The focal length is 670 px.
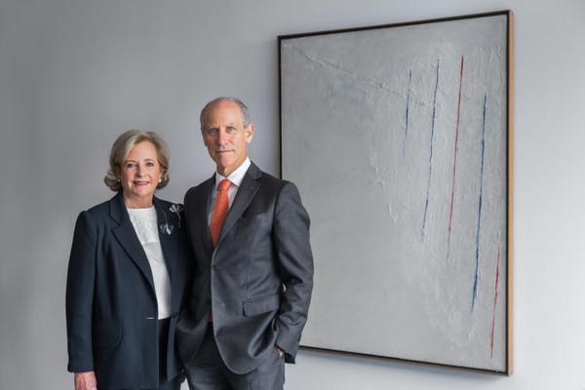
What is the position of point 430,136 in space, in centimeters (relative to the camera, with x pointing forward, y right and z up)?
(239, 49, 21)

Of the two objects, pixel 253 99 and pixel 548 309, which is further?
pixel 253 99

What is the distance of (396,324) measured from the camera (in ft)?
8.09

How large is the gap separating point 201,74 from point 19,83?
3.78 ft

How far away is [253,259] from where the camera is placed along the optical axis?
2041 millimetres

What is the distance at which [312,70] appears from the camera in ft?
8.57

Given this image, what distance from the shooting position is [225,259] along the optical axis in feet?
6.73

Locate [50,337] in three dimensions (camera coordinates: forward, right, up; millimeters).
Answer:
(3416, -1237, -730)

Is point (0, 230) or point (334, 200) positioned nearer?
point (334, 200)

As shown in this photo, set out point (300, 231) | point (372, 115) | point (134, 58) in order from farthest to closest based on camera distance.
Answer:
1. point (134, 58)
2. point (372, 115)
3. point (300, 231)

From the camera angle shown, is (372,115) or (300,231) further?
(372,115)

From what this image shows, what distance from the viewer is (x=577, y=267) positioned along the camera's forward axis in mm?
2184

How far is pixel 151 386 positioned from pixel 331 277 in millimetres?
799

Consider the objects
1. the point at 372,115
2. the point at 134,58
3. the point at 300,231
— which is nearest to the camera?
the point at 300,231

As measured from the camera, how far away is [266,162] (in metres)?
2.76

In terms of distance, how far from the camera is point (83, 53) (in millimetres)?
3271

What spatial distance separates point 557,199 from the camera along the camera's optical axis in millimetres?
2211

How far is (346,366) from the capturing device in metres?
2.64

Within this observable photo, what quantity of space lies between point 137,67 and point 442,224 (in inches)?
63.0

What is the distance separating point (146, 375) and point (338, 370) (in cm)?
83

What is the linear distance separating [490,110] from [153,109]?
1525mm

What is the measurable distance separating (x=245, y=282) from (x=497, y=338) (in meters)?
0.91

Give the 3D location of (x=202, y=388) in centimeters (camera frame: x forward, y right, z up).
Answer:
(212, -29, -61)
